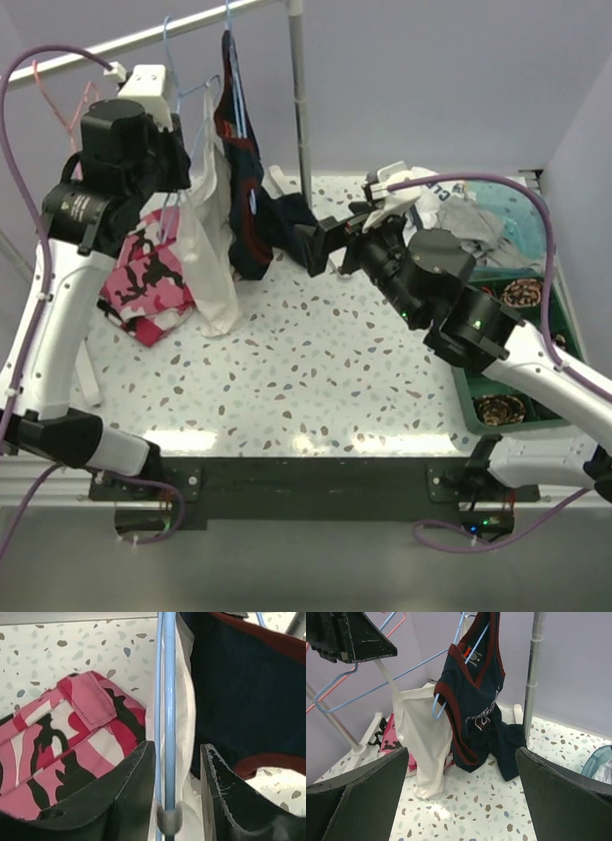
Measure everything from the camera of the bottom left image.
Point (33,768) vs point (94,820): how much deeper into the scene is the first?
0.45 metres
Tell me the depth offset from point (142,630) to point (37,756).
-0.10 metres
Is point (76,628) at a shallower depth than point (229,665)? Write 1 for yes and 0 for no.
0
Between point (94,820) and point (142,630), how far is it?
0.59 metres
